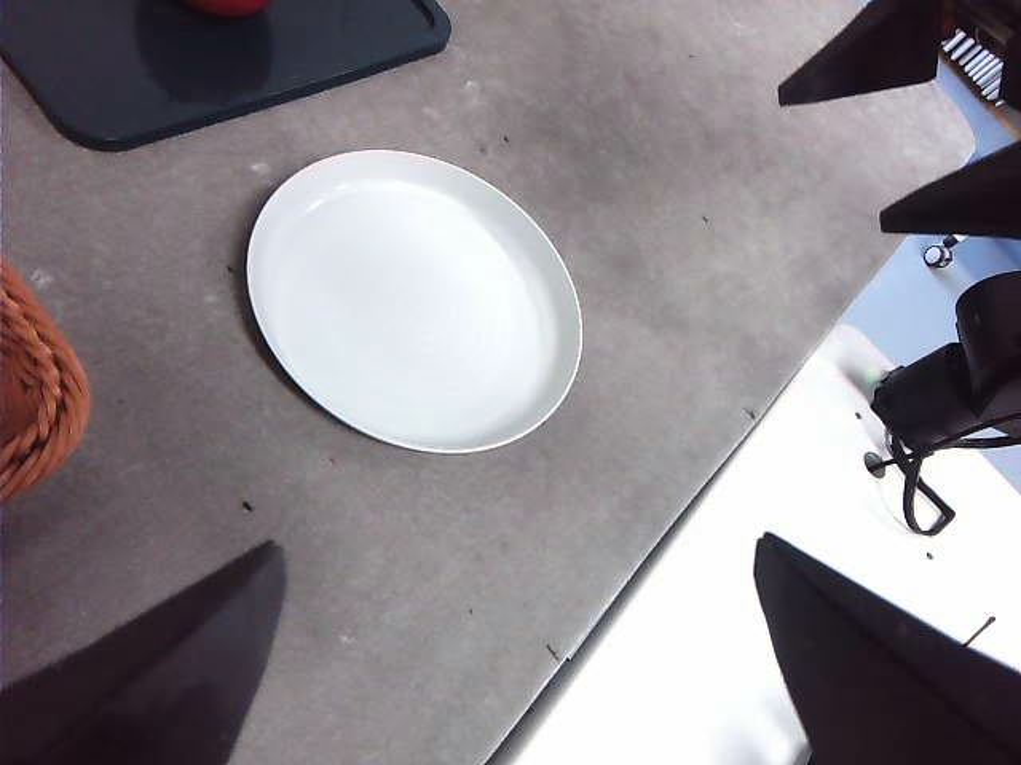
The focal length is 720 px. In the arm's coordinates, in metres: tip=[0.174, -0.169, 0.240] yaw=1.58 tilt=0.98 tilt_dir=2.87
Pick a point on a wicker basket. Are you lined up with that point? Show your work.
Wicker basket: at (43, 386)
Where the gripper would land if it went straight down: (322, 727)
Error right in the picture ≈ -0.118 m
Error up in the picture ≈ 0.092 m
Picture right, in the arm's axes = (cos(yaw), sin(yaw)) = (cos(1.58), sin(1.58)) = (-0.009, 1.000)
Picture up, in the arm's axes = (-sin(yaw), cos(yaw)) = (-1.000, -0.009)
Move = error right × picture right + error up × picture up = -0.118 × (-0.009, 1.000) + 0.092 × (-1.000, -0.009) = (-0.091, -0.119) m
New position = tip + move = (0.174, -0.169) + (-0.091, -0.119) = (0.083, -0.288) m
Distance to move = √((-0.091)² + (-0.119)²) = 0.150 m
Lined up (within 0.02 m)? 0.150 ≥ 0.02, so no
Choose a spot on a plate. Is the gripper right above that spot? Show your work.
Plate: at (417, 303)
Where the gripper would land if it went straight down: (322, 727)
Error right in the picture ≈ 0.019 m
Error up in the picture ≈ 0.214 m
Picture right, in the arm's axes = (cos(yaw), sin(yaw)) = (cos(1.58), sin(1.58)) = (-0.009, 1.000)
Picture up, in the arm's axes = (-sin(yaw), cos(yaw)) = (-1.000, -0.009)
Move = error right × picture right + error up × picture up = 0.019 × (-0.009, 1.000) + 0.214 × (-1.000, -0.009) = (-0.214, 0.017) m
New position = tip + move = (0.174, -0.169) + (-0.214, 0.017) = (-0.040, -0.152) m
Distance to move = √((-0.214)² + 0.017²) = 0.215 m
Lined up (within 0.02 m)? 0.215 ≥ 0.02, so no
